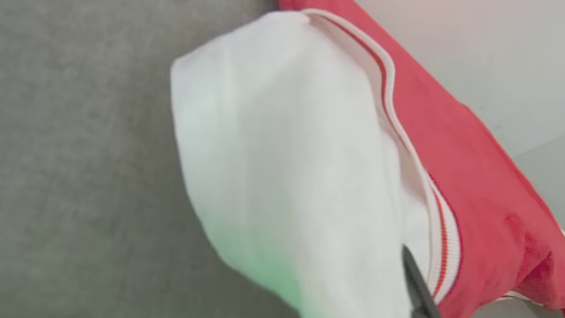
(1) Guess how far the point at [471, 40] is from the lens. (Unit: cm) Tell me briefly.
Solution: 50.4 centimeters, roughly.
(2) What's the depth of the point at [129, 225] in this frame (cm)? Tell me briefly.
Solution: It's about 15.5 centimeters away.
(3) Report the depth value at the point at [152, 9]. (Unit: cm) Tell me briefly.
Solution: The depth is 20.7 centimeters.
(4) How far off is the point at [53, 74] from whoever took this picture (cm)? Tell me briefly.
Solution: It's 16.4 centimeters away.
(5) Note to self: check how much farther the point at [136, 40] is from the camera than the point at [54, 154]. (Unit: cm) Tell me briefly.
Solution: Around 4.1 centimeters deeper.
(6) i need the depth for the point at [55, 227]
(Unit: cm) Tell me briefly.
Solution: I'd say 14.2 centimeters.
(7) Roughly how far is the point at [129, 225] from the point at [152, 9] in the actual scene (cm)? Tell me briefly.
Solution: That's roughly 10.1 centimeters.
